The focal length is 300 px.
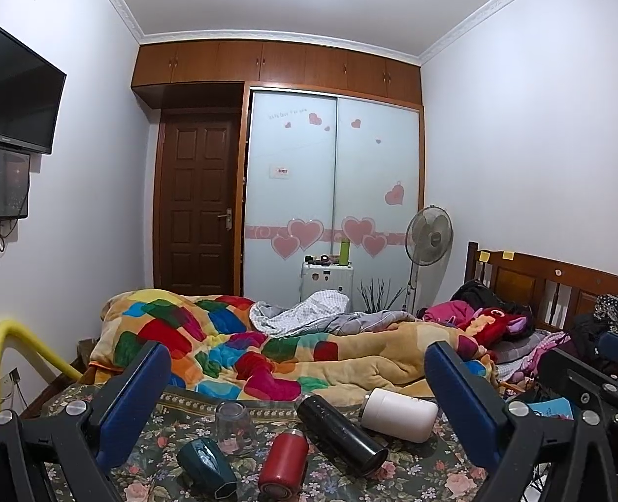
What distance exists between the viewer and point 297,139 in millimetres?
2287

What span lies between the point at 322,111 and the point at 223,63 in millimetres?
925

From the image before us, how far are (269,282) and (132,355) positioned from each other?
1.64 meters

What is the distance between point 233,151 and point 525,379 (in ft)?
9.47

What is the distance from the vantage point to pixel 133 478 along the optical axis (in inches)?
13.18

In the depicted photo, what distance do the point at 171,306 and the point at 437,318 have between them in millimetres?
1307

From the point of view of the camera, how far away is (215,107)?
8.829 feet

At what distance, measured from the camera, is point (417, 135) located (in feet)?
7.96

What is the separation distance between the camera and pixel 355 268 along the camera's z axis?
2.45 metres

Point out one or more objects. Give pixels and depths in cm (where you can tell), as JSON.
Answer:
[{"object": "white cup", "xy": [399, 414], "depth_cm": 46.2}, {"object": "teal faceted cup", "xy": [207, 468], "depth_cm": 32.9}, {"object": "clear glass", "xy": [235, 424]}, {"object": "red flask", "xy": [283, 463], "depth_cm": 35.9}, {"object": "bunched patchwork blanket", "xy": [276, 349], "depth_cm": 99.5}, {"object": "black flask", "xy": [341, 434], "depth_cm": 42.9}]

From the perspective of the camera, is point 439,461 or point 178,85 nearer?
point 439,461

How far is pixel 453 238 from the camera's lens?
80.83 inches

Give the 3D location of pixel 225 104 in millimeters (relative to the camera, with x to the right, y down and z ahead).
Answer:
(-799, -1428, 2623)

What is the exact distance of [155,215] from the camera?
272.4 cm

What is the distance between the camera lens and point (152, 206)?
8.887 feet

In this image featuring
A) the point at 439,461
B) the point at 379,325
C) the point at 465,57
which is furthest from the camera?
the point at 465,57

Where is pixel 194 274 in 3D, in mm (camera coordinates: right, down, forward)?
(-1135, 230, 2866)

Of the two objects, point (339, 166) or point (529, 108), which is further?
point (339, 166)
